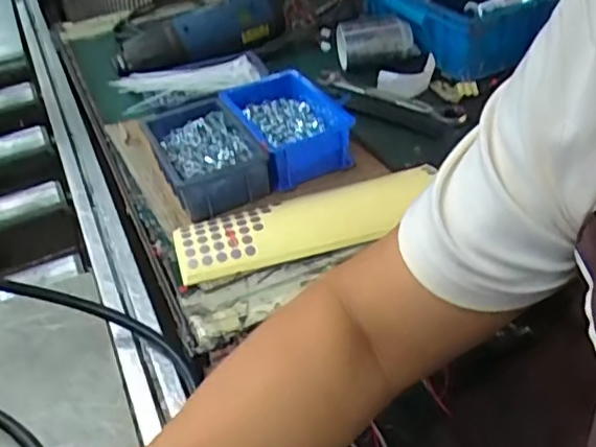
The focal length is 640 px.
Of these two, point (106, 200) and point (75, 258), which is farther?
point (106, 200)

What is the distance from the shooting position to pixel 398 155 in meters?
0.697

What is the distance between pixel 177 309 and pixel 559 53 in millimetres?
383

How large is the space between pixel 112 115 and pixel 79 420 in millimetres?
498

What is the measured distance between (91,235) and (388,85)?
0.413 m

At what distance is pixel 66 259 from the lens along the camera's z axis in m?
0.638

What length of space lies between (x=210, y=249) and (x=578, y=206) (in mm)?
368

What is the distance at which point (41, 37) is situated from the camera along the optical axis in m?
1.076

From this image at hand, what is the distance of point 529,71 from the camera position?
27.4 centimetres

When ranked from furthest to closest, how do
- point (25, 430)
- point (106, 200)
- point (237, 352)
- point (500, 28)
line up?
point (500, 28) → point (106, 200) → point (25, 430) → point (237, 352)

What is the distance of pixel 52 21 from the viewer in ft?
3.583

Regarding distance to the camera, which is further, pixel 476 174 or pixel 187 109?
pixel 187 109

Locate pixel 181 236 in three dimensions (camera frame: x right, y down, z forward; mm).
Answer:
(-108, 12, 590)

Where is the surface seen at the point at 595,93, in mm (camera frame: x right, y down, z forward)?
(110, -48, 234)

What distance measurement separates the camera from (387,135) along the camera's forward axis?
2.374ft

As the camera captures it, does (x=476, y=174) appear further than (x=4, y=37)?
No

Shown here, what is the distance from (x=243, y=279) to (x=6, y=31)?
2.987 ft

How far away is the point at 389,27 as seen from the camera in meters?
0.867

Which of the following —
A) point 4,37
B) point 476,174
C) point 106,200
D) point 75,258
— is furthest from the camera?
point 4,37

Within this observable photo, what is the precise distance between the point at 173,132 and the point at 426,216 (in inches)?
16.90

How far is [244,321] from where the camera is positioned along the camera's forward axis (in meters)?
0.519

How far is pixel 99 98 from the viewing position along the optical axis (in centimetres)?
88.6

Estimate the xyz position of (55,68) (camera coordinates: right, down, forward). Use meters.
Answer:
(-0.382, -0.245, 1.003)
